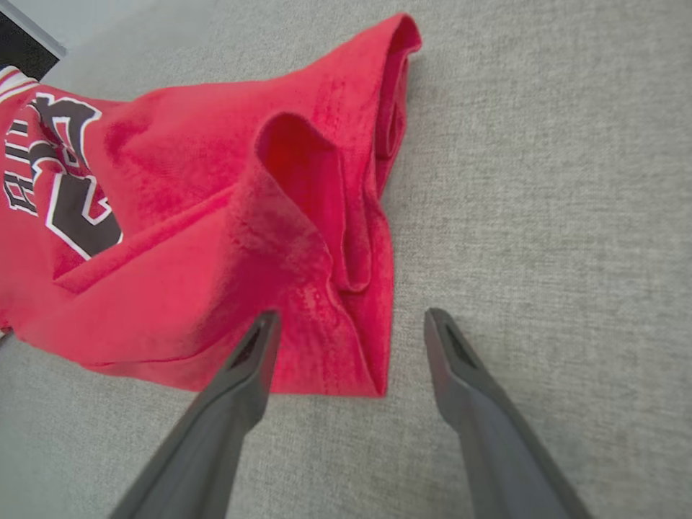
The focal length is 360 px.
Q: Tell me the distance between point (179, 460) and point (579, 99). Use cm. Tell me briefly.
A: approx 13.9cm
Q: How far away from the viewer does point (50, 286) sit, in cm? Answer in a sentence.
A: It's 16.4cm away.
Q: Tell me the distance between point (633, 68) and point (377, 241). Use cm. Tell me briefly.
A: approx 9.4cm
